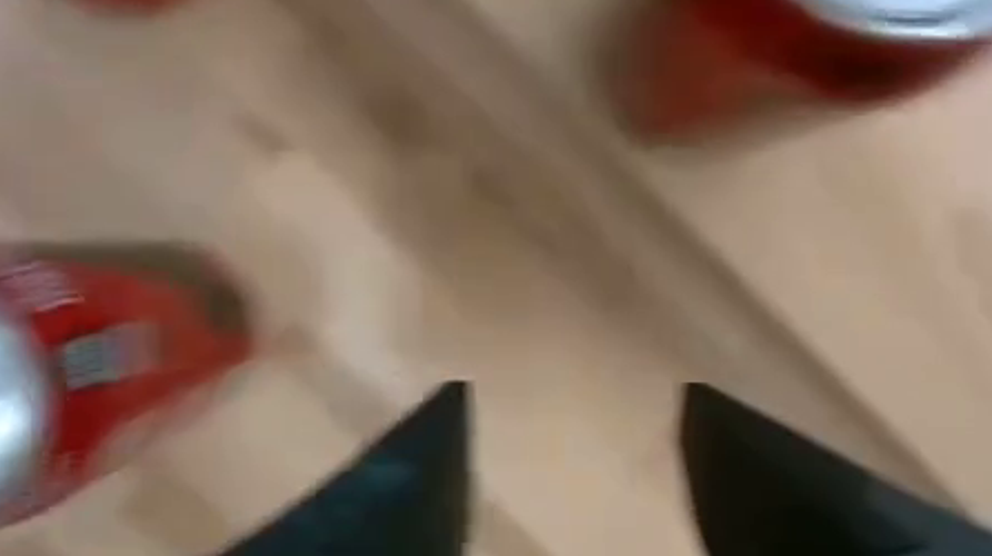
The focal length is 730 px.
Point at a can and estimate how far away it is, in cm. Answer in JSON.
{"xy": [18, 354], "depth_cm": 14.5}
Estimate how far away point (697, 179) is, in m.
0.22
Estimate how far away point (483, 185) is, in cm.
26.5
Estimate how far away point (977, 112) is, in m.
0.22
